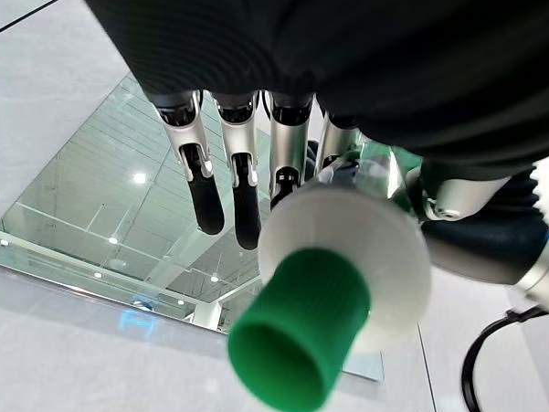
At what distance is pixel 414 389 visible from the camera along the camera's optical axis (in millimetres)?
712

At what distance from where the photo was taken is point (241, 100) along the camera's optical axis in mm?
118

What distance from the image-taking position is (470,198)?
15.2 centimetres

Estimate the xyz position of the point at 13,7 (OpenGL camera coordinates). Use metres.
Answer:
(-0.467, 0.355, -0.516)

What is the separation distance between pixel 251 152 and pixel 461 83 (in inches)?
4.35

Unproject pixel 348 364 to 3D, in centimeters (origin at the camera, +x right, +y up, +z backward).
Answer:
(16.7, -35.9, -63.2)

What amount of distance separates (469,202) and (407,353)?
77.6 cm

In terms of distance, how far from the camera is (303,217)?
9.7 cm

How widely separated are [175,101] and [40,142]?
495 mm

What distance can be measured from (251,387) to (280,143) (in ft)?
0.35

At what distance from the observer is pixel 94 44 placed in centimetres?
59.3

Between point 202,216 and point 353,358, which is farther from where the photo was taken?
point 353,358

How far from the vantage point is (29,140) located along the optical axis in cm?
45.6

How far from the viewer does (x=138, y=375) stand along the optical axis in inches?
15.92

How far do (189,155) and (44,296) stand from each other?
40.4 cm

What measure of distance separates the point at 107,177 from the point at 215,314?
12.11 inches

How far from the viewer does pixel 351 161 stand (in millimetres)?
148

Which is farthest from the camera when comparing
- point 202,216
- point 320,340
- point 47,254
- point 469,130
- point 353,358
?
point 353,358

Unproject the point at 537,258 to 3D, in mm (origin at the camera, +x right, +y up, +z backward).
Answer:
(208, -41, -223)

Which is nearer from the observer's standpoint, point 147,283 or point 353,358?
point 147,283

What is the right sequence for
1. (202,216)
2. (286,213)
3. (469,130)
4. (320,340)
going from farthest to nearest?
(202,216) > (286,213) > (469,130) > (320,340)

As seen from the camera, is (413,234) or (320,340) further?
(413,234)

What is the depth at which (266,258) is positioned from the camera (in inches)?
4.14
